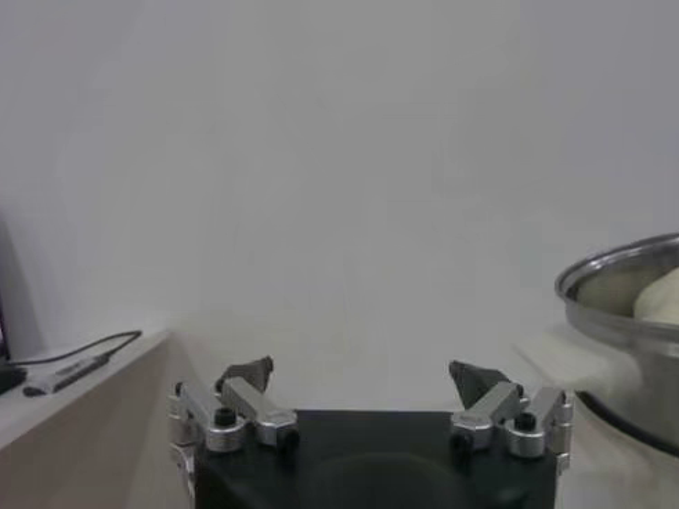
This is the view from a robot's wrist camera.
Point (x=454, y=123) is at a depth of 616 millimetres.
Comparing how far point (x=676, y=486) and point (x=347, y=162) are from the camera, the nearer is point (x=676, y=486).
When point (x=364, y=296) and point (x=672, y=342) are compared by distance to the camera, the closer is point (x=672, y=342).
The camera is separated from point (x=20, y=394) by 474 millimetres.
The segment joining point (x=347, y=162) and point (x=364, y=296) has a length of 190 millimetres.
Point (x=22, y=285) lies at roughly 706 millimetres from the camera.
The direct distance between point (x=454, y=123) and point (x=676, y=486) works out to 483 millimetres.
